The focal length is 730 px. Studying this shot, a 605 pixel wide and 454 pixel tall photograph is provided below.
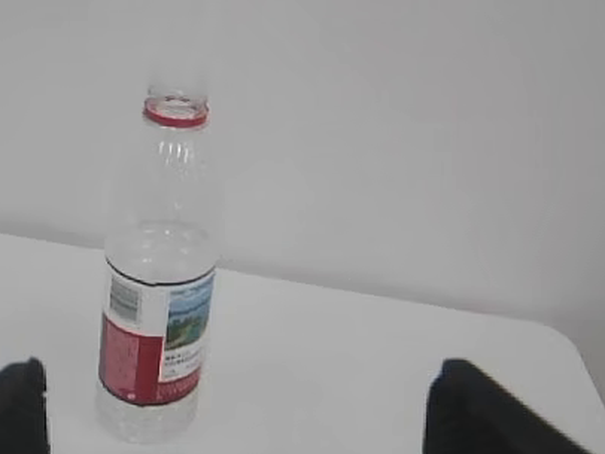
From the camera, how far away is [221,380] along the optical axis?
1.632 feet

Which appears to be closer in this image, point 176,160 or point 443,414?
point 443,414

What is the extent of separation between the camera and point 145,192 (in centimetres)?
37.0

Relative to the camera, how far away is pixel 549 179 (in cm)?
57.9

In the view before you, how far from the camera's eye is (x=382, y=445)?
0.470 m

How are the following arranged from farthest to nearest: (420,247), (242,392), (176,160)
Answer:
(420,247) → (242,392) → (176,160)

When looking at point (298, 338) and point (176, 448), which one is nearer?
point (176, 448)

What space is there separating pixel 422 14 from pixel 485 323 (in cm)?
25.3

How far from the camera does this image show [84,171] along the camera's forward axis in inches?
23.19

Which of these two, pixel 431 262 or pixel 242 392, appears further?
pixel 431 262

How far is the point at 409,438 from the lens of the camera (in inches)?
18.88

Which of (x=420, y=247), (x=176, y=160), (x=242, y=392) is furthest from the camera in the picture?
(x=420, y=247)

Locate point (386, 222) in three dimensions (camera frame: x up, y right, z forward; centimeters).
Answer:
(0.4, 6.8, 60.3)

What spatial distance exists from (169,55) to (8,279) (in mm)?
211

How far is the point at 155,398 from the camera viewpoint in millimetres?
415

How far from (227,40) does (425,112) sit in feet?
0.509

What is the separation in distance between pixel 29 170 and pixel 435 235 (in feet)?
1.113

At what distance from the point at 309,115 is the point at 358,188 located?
0.241 feet

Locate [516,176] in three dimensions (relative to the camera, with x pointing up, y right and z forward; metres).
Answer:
(0.039, 0.162, 0.578)

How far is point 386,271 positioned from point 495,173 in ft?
0.395

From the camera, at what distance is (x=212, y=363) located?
0.509m

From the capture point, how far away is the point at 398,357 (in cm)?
55.1

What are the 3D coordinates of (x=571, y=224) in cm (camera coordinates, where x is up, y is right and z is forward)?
(0.2, 21.0, 59.8)
